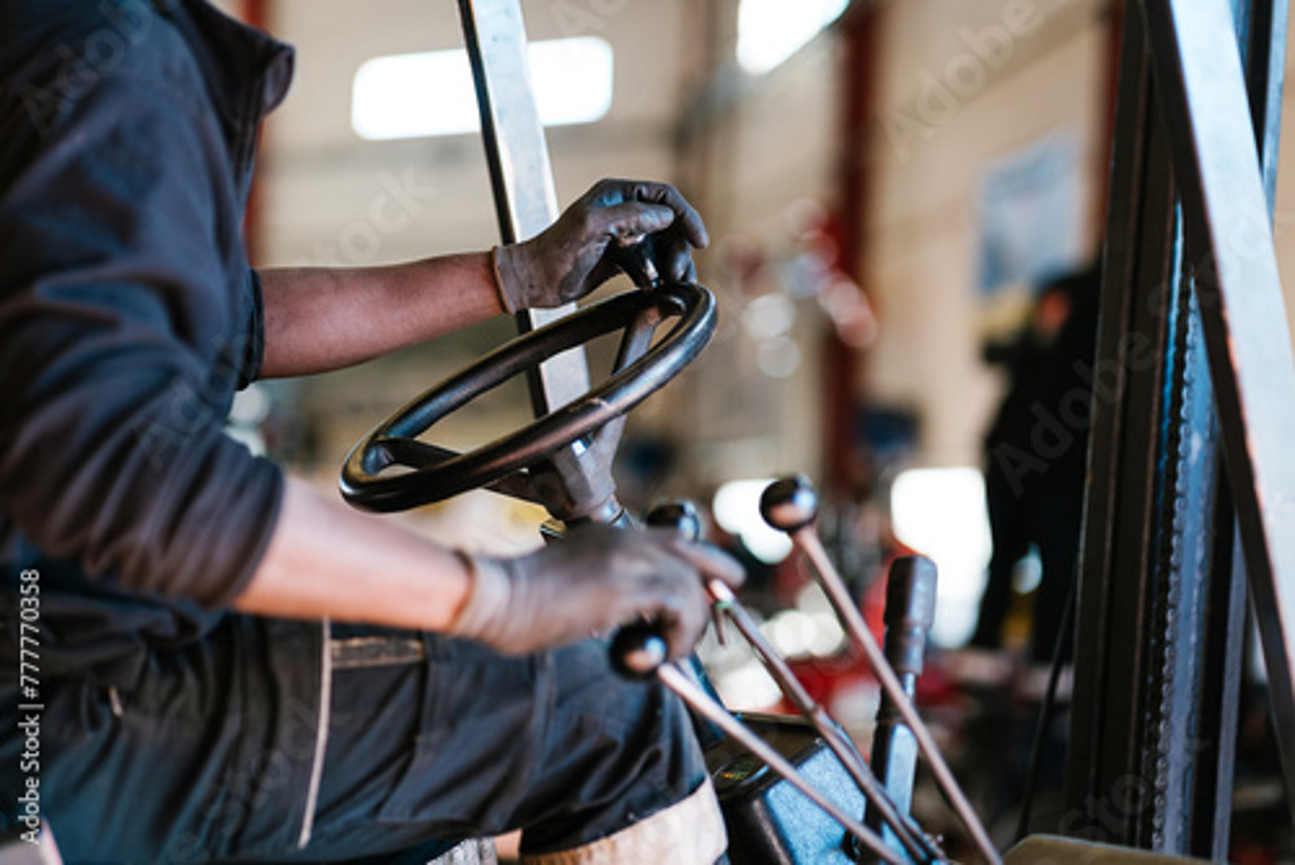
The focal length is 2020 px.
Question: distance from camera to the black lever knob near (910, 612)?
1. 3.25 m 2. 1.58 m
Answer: 2

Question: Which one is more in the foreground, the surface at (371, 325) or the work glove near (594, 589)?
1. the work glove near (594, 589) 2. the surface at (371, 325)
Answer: 1

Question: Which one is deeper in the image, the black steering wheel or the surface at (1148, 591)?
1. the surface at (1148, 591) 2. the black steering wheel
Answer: 1

